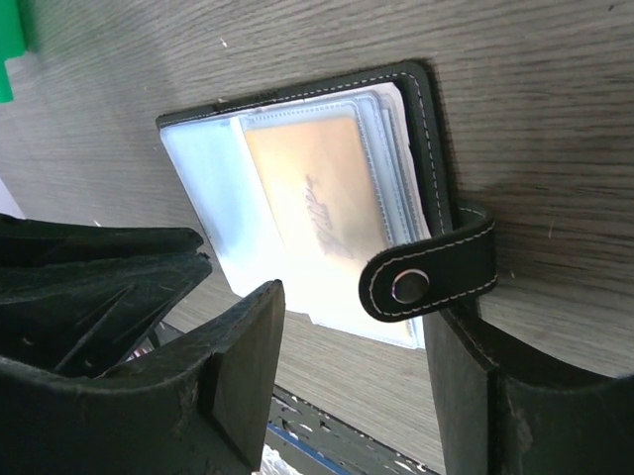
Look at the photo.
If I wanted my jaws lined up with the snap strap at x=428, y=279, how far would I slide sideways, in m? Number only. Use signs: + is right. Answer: 0.019
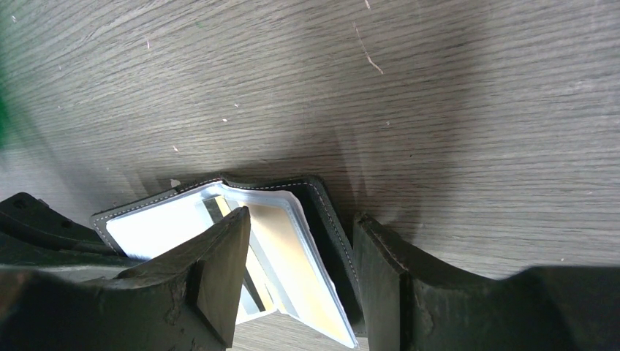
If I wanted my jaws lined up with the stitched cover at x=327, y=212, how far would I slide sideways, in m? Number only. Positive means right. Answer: 0.013
